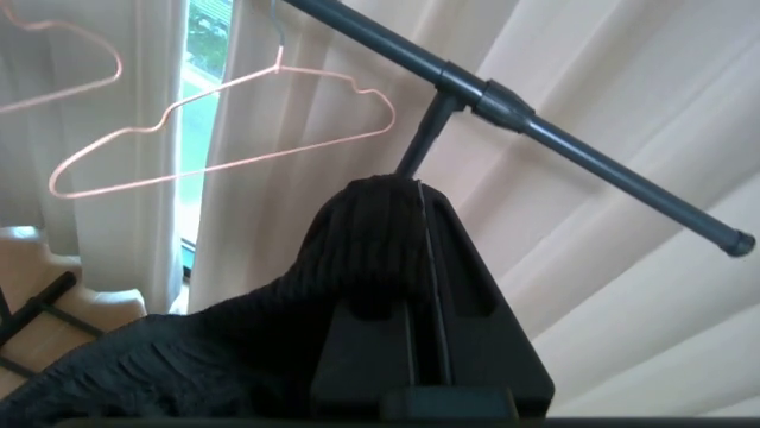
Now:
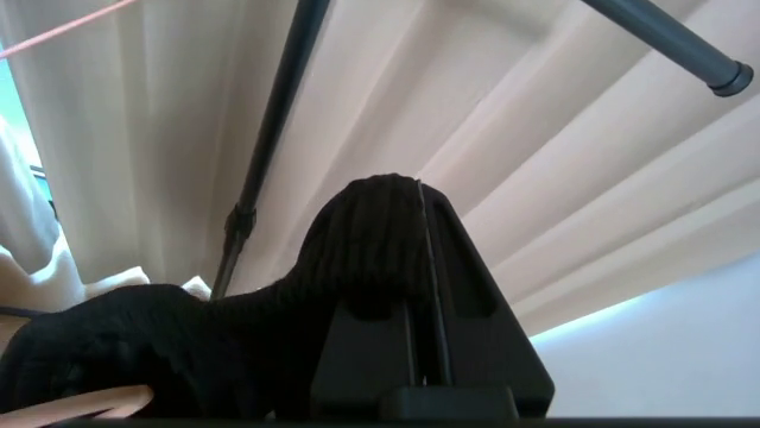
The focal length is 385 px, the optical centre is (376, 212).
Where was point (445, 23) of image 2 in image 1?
[516, 172]
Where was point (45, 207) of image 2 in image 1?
[180, 270]
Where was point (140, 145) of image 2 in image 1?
[263, 234]
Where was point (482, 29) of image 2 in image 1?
[547, 179]
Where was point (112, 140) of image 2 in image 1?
[245, 227]
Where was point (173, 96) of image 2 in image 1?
[299, 201]
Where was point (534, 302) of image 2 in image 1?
out of view
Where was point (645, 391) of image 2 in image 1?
out of view
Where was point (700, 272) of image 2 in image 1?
out of view
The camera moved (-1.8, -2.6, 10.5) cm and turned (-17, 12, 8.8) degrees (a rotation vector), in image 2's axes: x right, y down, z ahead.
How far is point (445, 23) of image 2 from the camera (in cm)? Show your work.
Match in image 1: (516, 172)
Lens distortion: small
With the camera's turn undone = (516, 172) rotated by (17, -12, -8.8) degrees = (421, 38)
Disparity in x = 421 - 445 = -24 px
Pixels from centre = 421 - 376 = 45 px
Depth = (focal length · move right - pixels from centre · move ahead) / disparity = (385 · (-1.8) - 45 · 10.5) / (-24) = (-693 - 472.5) / (-24) = -1165.5 / (-24) = 48.6 cm
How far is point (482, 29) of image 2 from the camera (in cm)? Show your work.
Match in image 1: (547, 179)
Lens distortion: small
With the camera's turn undone = (547, 179) rotated by (17, -12, -8.8) degrees = (451, 43)
Disparity in x = 451 - 482 = -31 px
Pixels from centre = 451 - 376 = 75 px
Depth = (focal length · move right - pixels from centre · move ahead) / disparity = (385 · (-1.8) - 75 · 10.5) / (-31) = (-693 - 787.5) / (-31) = -1480.5 / (-31) = 47.8 cm
